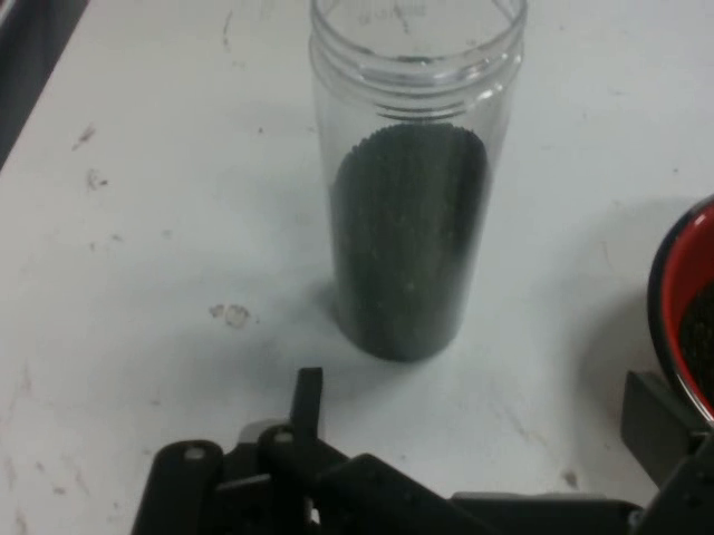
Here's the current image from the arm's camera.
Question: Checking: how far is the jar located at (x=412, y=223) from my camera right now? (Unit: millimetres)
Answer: 232 mm.

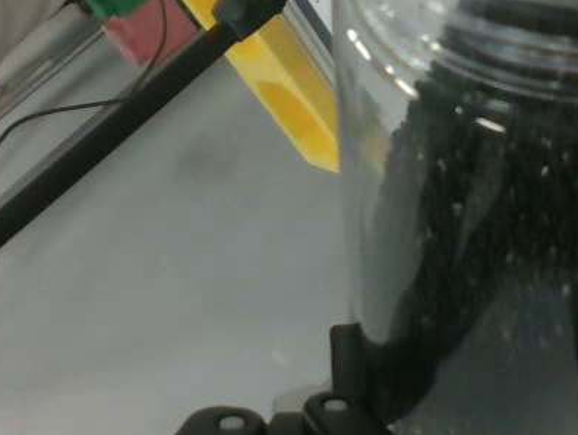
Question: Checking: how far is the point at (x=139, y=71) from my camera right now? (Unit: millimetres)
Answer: 2447 mm.

